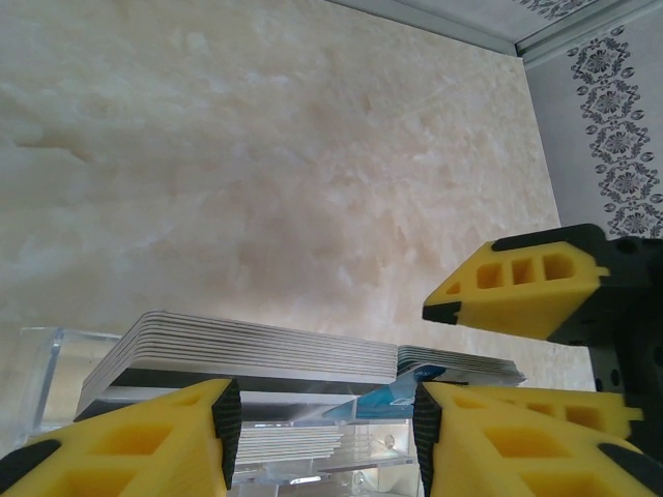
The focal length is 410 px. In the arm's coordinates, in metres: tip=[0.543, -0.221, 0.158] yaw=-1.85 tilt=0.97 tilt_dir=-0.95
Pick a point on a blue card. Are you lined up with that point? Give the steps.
Blue card: pixel (404, 398)
Where the gripper would land, going straight down: (268, 393)
Gap right in the picture ≈ 0.078 m
Gap up in the picture ≈ -0.007 m
Picture right, in the arm's axes = (cos(yaw), sin(yaw)) = (cos(-1.85), sin(-1.85)) = (-0.276, -0.961)
Picture up, in the arm's axes = (-sin(yaw), cos(yaw)) = (0.961, -0.276)
Move = gap right × picture right + gap up × picture up = 0.078 × (-0.276, -0.961) + (-0.007) × (0.961, -0.276) = (-0.028, -0.073) m
Target = tip + move = (0.543, -0.221) + (-0.028, -0.073) = (0.515, -0.294) m
Length of the move = √((-0.028)² + (-0.073)²) = 0.078 m
Lined up (within 0.02 m)? 0.078 ≥ 0.02, so no
